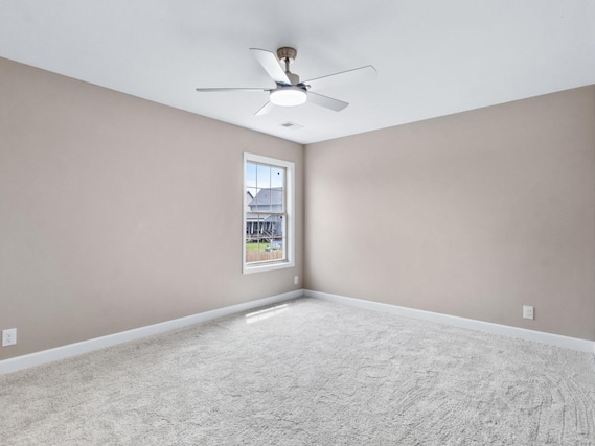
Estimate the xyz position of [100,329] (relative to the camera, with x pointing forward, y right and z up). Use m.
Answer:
(3.32, -1.95, -1.06)

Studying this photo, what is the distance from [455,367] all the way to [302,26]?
299cm

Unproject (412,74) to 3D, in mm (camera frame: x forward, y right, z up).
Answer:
(3047, 1028, 1330)

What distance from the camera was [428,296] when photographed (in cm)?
435

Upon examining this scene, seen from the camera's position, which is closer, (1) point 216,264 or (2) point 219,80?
(2) point 219,80

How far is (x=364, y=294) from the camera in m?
4.97

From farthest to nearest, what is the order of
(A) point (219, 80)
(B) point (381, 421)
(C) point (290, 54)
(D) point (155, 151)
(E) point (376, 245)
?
(E) point (376, 245)
(D) point (155, 151)
(A) point (219, 80)
(C) point (290, 54)
(B) point (381, 421)

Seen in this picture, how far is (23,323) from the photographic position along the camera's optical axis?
9.32 feet

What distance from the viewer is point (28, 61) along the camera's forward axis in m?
2.79

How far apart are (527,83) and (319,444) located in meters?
3.56

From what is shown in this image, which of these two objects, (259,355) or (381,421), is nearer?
(381,421)

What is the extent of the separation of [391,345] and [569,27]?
2951 mm

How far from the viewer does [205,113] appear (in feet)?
13.6

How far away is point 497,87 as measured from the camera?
132 inches

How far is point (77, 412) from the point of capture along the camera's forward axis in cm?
221

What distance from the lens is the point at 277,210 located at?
5.44 meters

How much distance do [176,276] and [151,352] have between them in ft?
3.18

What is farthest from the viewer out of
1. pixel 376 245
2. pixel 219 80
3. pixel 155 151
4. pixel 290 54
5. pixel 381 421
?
pixel 376 245

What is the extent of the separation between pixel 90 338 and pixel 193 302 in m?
1.18

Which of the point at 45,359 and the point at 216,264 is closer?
the point at 45,359

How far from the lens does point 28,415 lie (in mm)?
2170

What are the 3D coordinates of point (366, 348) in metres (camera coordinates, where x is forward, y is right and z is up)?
(3.38, 0.68, -1.25)

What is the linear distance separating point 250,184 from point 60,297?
272 centimetres
